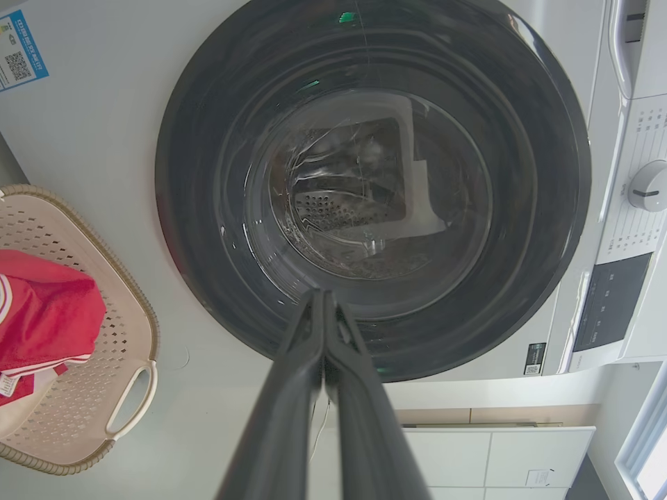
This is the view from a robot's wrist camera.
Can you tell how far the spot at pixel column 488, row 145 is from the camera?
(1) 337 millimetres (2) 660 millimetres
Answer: 1
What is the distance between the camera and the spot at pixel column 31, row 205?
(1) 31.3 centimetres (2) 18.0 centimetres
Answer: 1
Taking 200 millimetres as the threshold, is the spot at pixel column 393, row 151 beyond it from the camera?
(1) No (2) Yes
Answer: 2
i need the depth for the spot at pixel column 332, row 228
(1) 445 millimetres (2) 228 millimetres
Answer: 1
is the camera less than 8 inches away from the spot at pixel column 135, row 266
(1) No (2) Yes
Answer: 1
